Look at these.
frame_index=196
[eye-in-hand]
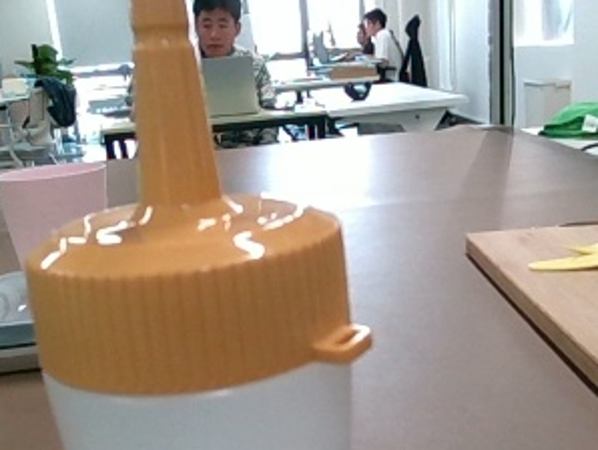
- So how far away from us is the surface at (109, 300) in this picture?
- Around 107 mm.
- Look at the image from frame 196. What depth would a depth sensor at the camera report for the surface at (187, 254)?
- 109 mm.
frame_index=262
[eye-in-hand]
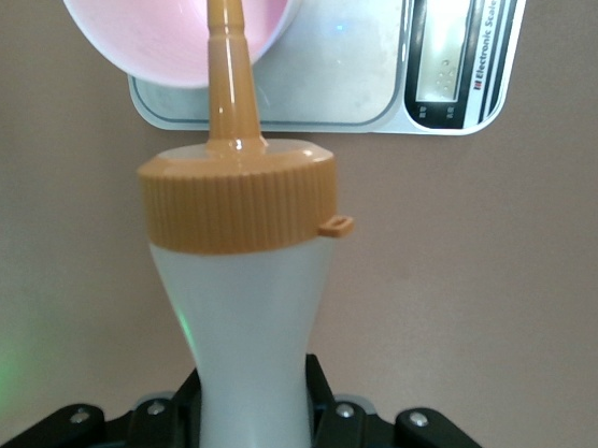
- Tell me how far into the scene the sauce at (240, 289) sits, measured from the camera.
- 96 mm, roughly.
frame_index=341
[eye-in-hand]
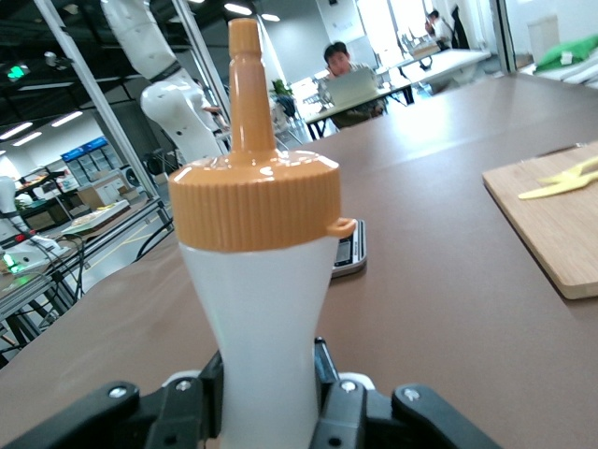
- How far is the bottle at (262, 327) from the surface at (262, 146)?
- My estimate is 51 mm.
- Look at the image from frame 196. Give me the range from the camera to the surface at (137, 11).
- The depth is 124 mm.
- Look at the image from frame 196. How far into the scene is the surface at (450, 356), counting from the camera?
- I'd say 476 mm.
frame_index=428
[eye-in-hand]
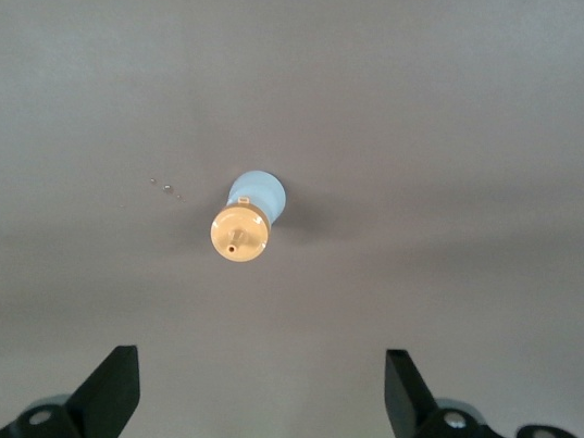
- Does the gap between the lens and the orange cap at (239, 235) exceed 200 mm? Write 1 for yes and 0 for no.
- 1
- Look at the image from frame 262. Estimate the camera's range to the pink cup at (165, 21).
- Looks like 167 mm.
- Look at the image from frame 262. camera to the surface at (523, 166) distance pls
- That's 251 mm.
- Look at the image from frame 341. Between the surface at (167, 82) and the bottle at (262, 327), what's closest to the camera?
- The bottle at (262, 327) is the nearer one.
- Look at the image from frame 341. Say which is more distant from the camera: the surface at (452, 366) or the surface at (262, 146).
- That's the surface at (452, 366).
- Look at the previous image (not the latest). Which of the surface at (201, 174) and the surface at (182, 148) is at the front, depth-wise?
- It's the surface at (201, 174).
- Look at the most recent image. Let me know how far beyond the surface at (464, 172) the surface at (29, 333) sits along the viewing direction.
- Just about 81 mm.
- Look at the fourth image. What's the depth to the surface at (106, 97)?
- It's roughly 513 mm from the lens.
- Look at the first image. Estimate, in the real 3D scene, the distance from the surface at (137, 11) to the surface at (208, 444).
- 67 mm or so.
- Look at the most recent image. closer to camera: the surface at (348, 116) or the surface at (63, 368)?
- The surface at (348, 116).
